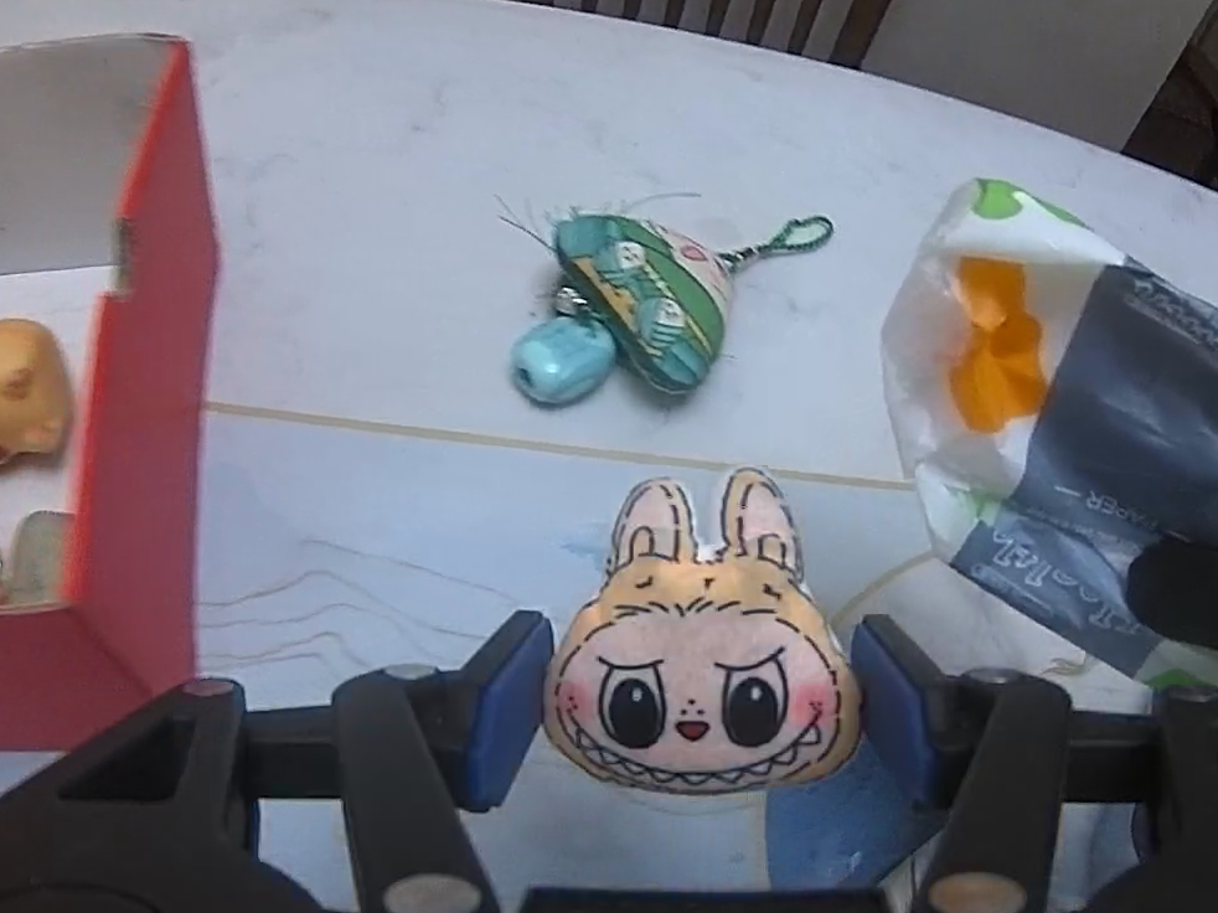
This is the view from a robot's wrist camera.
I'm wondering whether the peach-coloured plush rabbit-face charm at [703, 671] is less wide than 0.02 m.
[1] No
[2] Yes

[1] No

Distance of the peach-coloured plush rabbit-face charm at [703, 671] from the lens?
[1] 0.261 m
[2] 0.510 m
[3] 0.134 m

[3] 0.134 m

